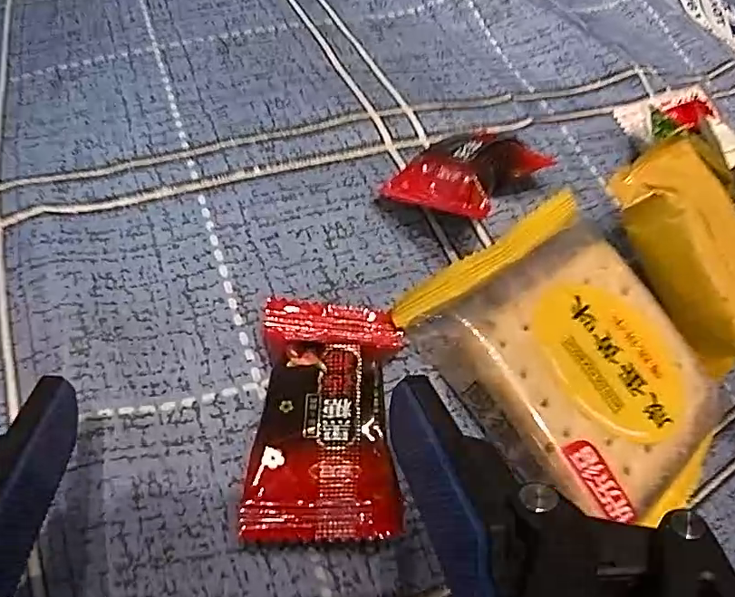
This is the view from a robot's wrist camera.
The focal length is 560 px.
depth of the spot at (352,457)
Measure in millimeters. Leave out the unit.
123
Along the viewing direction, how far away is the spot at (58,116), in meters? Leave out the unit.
0.175
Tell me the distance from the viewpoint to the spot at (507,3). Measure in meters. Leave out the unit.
0.241
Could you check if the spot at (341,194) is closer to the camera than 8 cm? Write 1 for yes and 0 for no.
0
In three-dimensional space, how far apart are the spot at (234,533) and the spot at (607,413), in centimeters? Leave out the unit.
9.8
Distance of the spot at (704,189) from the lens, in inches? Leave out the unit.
6.5
